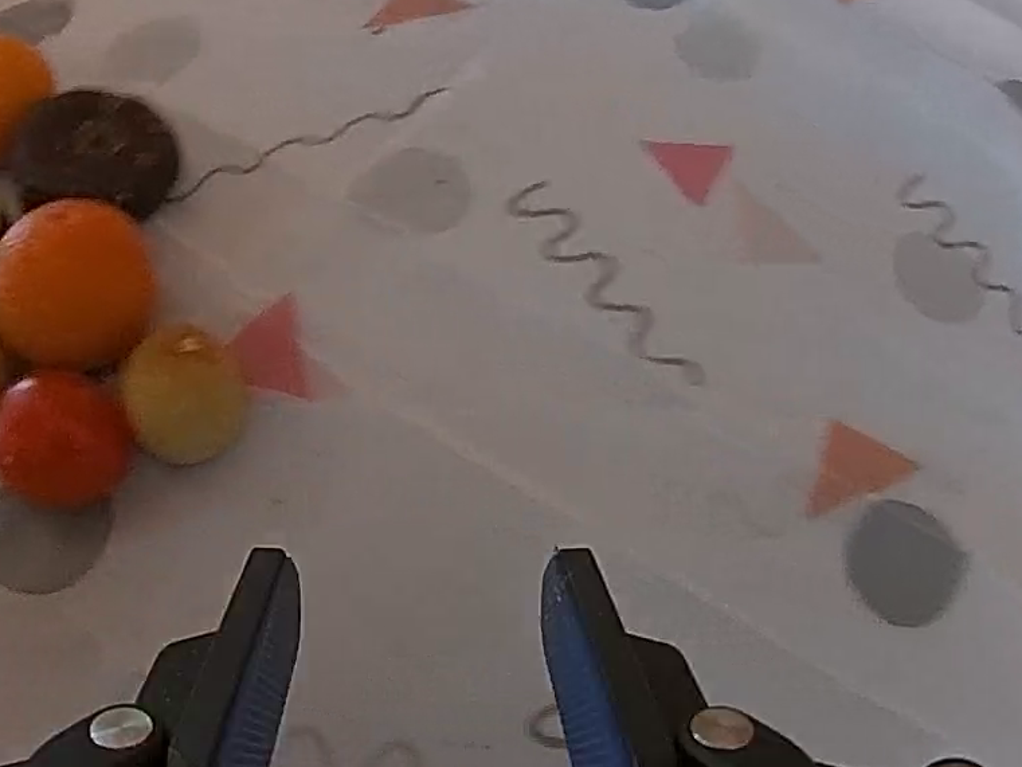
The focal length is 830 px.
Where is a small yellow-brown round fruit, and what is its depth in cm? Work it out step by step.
Pixel: (186, 398)
Edges: (160, 329), (208, 459)
Size in the image = √((208 - 160)² + (459 - 329)²) = 139 px
True size ≈ 2.8 cm
Depth = focal length × true size / size in the image = 830 × 2.8 / 139 = 16.7 cm
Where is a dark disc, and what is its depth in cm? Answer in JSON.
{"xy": [82, 143], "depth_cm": 19.2}
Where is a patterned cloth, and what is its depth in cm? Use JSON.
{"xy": [656, 186], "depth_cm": 21.2}
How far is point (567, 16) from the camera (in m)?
0.248
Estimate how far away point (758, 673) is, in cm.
14.6
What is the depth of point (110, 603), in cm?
15.3
